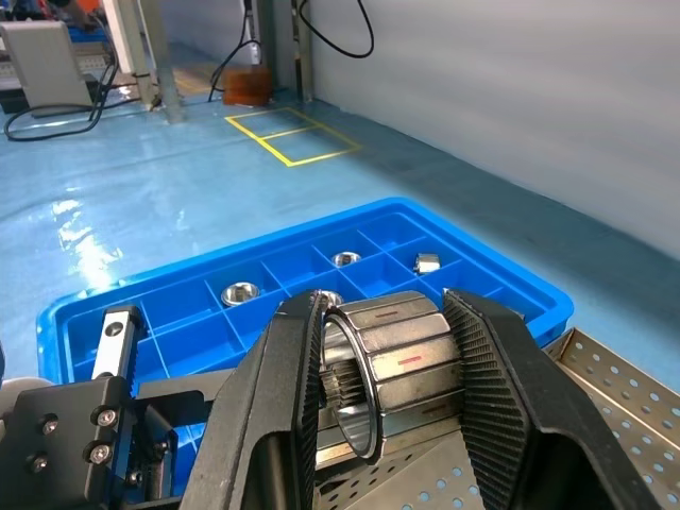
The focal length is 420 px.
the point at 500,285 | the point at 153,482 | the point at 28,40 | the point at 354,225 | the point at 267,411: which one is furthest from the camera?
the point at 28,40

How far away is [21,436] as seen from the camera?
117mm

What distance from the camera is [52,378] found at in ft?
0.893

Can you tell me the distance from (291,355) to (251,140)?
837mm

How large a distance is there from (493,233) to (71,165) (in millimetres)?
734

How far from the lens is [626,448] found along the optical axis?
0.949 ft

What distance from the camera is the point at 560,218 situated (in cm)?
55.2

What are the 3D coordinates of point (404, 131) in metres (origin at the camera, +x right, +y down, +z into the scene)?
(0.137, -0.240, 0.808)

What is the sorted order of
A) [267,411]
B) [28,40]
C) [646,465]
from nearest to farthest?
[267,411] < [646,465] < [28,40]

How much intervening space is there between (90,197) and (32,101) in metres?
0.485

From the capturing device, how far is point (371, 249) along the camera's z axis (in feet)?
1.406

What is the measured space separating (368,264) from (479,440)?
0.324m

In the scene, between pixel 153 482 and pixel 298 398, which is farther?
pixel 153 482

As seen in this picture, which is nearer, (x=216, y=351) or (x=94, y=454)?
(x=94, y=454)

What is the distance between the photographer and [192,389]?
0.157 meters

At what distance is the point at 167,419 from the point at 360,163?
0.634m

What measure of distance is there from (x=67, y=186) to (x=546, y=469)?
78.9 centimetres

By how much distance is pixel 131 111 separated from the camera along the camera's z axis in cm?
103.0

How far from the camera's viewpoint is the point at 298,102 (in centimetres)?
105.6

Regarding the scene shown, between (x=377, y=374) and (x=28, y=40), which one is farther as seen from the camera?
(x=28, y=40)

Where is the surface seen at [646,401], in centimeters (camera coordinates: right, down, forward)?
(23.4, 10.9, 31.0)

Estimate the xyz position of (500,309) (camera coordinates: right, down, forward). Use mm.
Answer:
(33, 11, 83)

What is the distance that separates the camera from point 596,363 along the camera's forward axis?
0.328 metres
